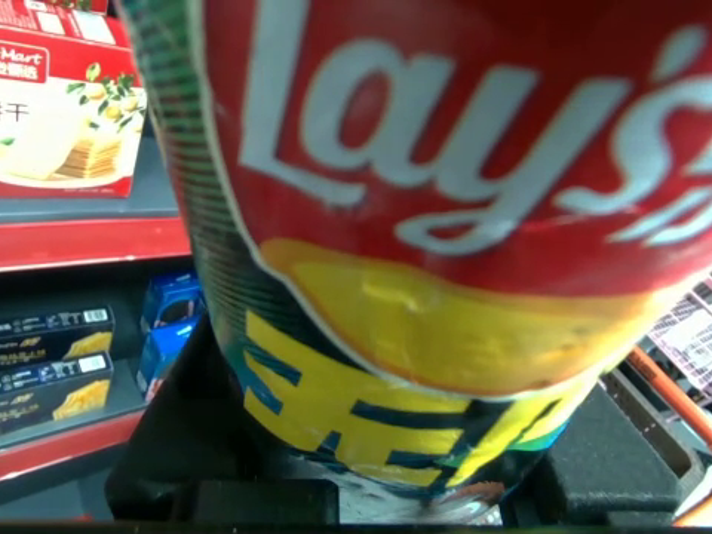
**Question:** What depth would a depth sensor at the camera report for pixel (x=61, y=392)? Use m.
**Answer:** 0.62 metres

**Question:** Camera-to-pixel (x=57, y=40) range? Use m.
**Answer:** 0.33 metres

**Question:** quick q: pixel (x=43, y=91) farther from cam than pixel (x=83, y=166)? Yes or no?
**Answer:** no

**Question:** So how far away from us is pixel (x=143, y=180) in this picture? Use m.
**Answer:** 0.47 metres

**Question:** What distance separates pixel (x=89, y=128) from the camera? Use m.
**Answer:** 0.38 metres

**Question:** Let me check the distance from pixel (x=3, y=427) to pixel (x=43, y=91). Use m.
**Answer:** 0.47 metres

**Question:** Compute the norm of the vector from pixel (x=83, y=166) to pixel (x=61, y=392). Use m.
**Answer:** 0.36 metres

